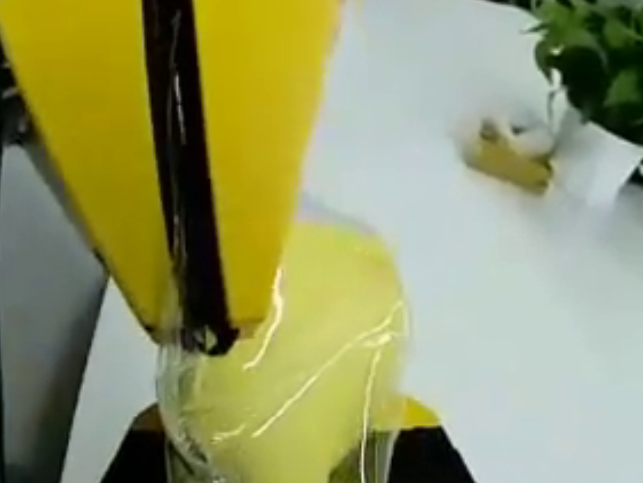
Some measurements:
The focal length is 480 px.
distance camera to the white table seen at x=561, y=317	51.8 centimeters
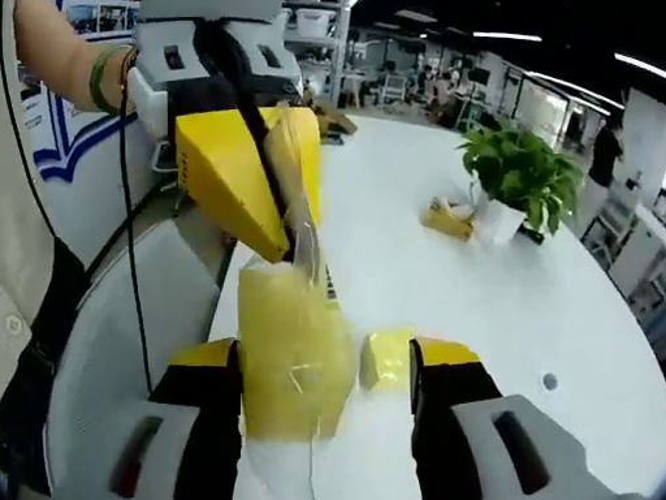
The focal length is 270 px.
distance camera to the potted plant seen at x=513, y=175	49.6 centimeters
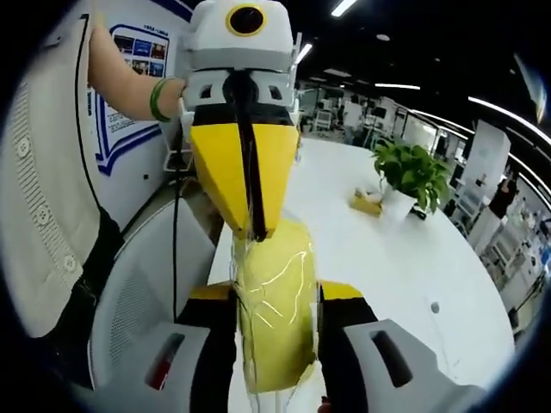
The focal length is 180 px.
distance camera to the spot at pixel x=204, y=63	9.8 centimeters
